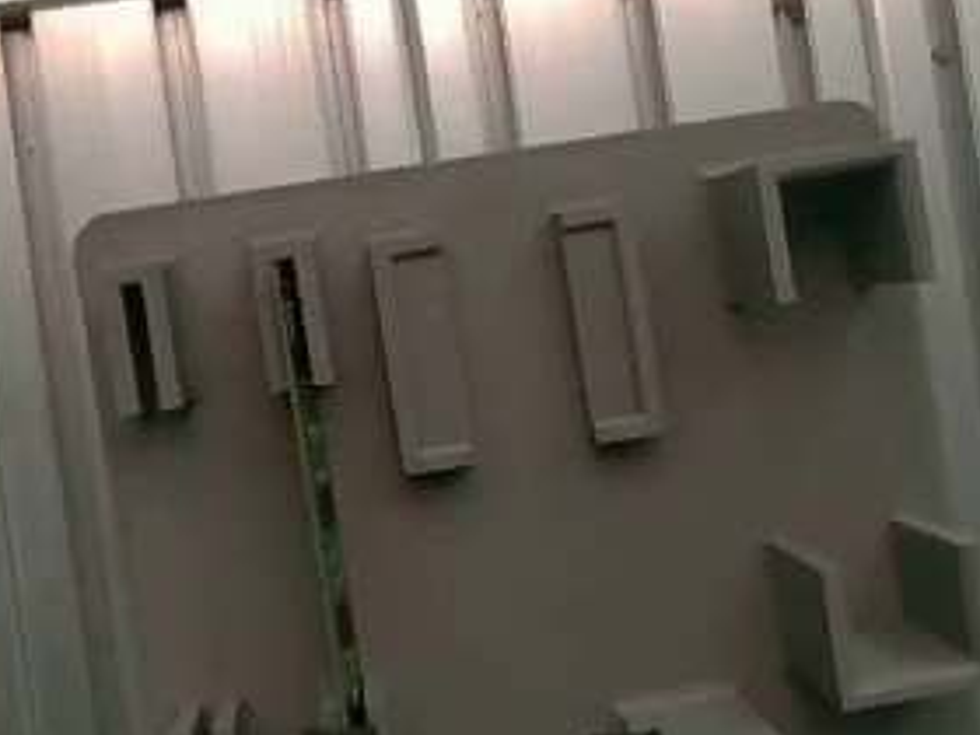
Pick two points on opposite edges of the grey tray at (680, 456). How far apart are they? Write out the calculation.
Actual size: about 19.8 cm
Edge pixels: (143, 644), (935, 524)
Size in the image = sqrt((935 - 143)^2 + (644 - 524)^2) = 801 px
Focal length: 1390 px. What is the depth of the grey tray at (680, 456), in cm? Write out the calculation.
Distance from the camera = focal length * actual size / size in the image = 1390 * 19.8 / 801 = 34.4 cm
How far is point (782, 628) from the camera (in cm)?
34.7
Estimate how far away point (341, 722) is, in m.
0.333
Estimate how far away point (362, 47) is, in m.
0.359
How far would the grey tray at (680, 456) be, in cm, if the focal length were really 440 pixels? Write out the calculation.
Distance from the camera = focal length * actual size / size in the image = 440 * 19.8 / 801 = 10.9 cm
